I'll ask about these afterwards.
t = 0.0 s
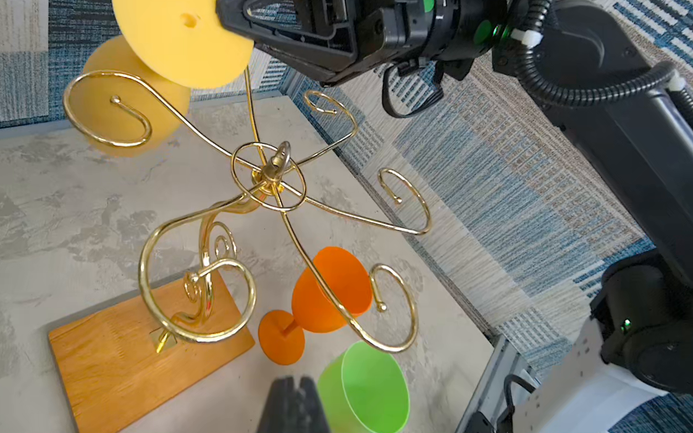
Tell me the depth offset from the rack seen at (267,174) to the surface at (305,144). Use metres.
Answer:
0.61 m.
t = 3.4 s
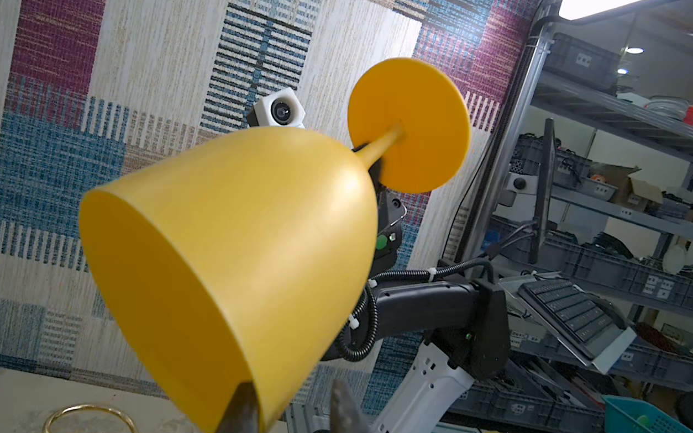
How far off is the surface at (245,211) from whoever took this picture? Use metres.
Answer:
0.10 m.
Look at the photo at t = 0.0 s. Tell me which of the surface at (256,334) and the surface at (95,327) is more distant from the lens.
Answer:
The surface at (256,334).
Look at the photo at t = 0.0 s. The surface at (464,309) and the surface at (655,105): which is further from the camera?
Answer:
The surface at (464,309).
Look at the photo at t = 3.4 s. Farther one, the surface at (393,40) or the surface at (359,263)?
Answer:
The surface at (393,40).
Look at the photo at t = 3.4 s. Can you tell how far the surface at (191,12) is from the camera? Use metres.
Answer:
0.60 m.
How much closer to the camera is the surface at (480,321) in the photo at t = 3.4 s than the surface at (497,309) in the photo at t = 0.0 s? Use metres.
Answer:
0.36 m.
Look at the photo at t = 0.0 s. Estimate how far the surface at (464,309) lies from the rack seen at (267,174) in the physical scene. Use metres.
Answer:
0.72 m.
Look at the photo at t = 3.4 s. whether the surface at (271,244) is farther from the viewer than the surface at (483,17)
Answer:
No.
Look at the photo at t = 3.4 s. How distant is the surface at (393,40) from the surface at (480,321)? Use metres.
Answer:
0.49 m.
